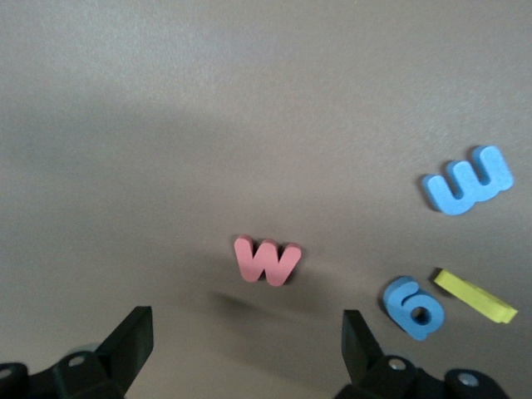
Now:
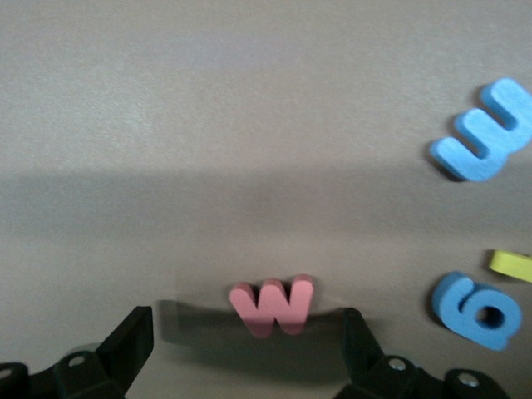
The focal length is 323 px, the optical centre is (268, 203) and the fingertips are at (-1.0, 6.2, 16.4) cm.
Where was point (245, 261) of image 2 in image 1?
[255, 219]
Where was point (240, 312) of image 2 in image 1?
[239, 256]
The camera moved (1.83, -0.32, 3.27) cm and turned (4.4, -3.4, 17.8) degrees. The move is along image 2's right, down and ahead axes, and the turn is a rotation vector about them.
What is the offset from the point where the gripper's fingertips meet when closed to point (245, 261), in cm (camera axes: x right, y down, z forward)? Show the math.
In image 1: (255, 219)
Lens distortion: small
Corrected for the turn = (255, 219) rotated by (-4.4, 3.4, -17.8) degrees = (283, 244)
Disparity in x = 283 - 245 = 38 px
Pixels from centre = 283 - 268 = 15 px
Depth = (focal length × move right - pixels from centre × move ahead) / disparity = (323 × 1.83 - 15 × 3.27) / 38 = (591.09 - 49.05) / 38 = 542.04 / 38 = 14.3 cm
Right of the camera = (x - centre x) × depth / focal length = (245 - 268) × 14.3 / 323 = -1.0 cm
Down from the camera = (y - centre y) × depth / focal length = (261 - 203) × 14.3 / 323 = 2.6 cm
Offset = (right, down, depth) - fingertips = (-1.0, 2.6, 14.3) - (-1.0, 6.2, 16.4) = (0.0, -3.6, -2.1) cm
Between the fingers? no
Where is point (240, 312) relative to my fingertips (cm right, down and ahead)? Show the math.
In image 1: (239, 256)
Lens distortion: small
Corrected for the turn = (239, 256) rotated by (-4.4, 3.4, -17.8) degrees = (279, 285)
Disparity in x = 279 - 240 = 39 px
Pixels from centre = 279 - 268 = 11 px
Depth = (focal length × move right - pixels from centre × move ahead) / disparity = (323 × 1.83 - 11 × 3.27) / 39 = (591.09 - 35.97) / 39 = 555.12 / 39 = 14.2 cm
Right of the camera = (x - centre x) × depth / focal length = (240 - 268) × 14.2 / 323 = -1.2 cm
Down from the camera = (y - centre y) × depth / focal length = (312 - 203) × 14.2 / 323 = 4.8 cm
Offset = (right, down, depth) - fingertips = (-1.2, 4.8, 14.2) - (-1.0, 6.2, 16.4) = (-0.2, -1.4, -2.2) cm
Between the fingers? maybe
